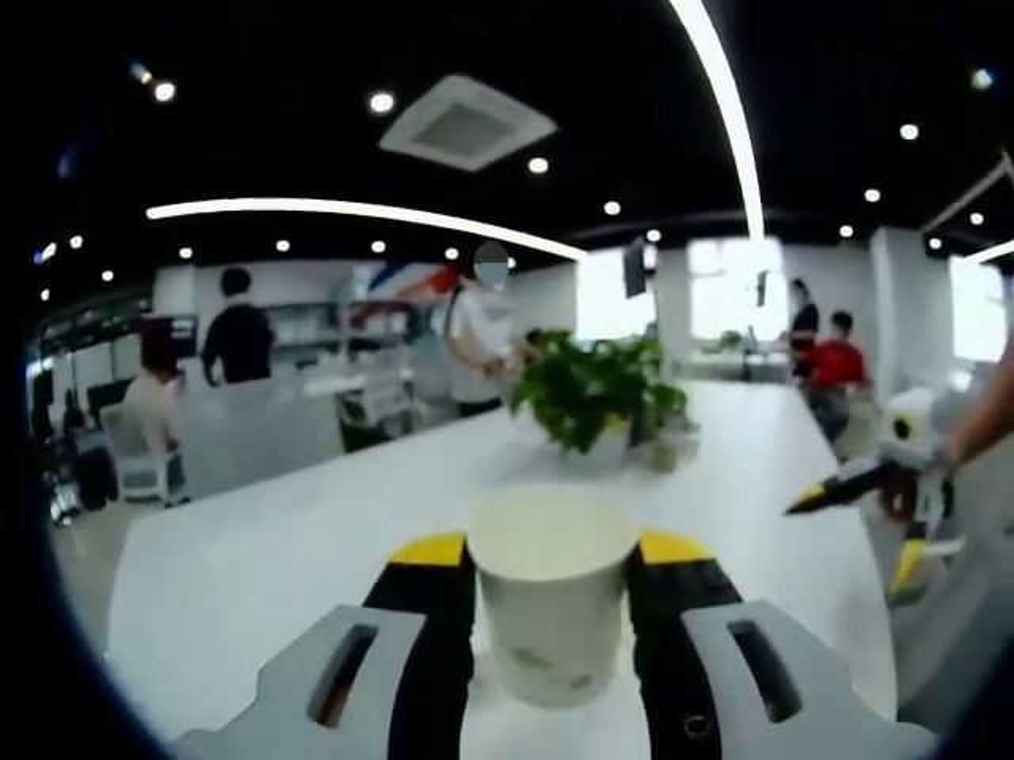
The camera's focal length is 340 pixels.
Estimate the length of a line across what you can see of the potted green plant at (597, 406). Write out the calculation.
Physical size ≈ 21.8 cm
Edges: (595, 443), (602, 340)
Size in the image = √((602 − 595)² + (443 − 340)²) = 103 px
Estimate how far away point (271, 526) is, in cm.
45.2
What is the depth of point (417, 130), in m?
1.631
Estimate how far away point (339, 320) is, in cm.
430.9
